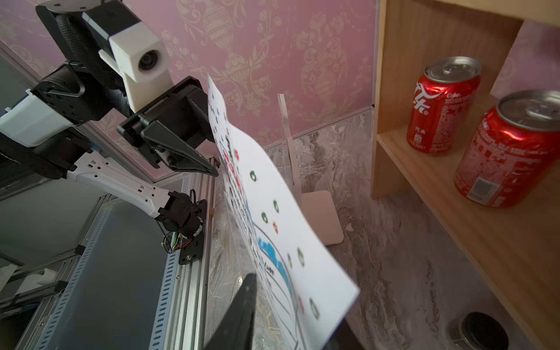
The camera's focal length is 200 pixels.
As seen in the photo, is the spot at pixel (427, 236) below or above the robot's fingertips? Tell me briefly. In the photo, the spot at pixel (427, 236) is above the robot's fingertips.
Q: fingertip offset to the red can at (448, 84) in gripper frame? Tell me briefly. 19.5 centimeters to the right, 7.1 centimeters up and 18.8 centimeters forward.
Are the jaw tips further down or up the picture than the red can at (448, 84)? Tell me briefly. In the picture, the jaw tips appear further down.
